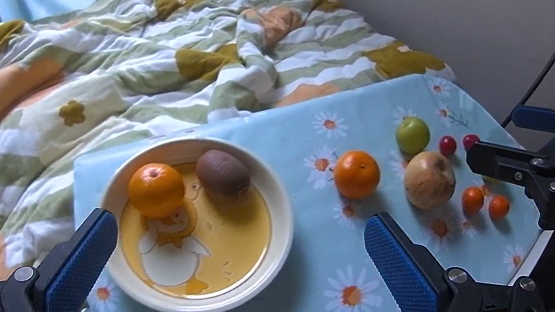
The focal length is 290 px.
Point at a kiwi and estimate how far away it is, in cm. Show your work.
Position in the image: (224, 177)
Edges: (202, 155), (242, 195)
Apparent size = √((242 - 202)² + (195 - 155)²) = 57 px
Physical size ≈ 6.2 cm
Depth = focal length × physical size / apparent size = 290 × 6.2 / 57 = 31.5 cm
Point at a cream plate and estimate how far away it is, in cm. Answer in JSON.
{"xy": [187, 149], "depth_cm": 34.3}
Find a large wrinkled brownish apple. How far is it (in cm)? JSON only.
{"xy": [430, 179], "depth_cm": 28.3}
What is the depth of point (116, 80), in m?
0.692
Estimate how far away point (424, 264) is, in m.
0.070
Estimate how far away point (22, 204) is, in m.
0.484
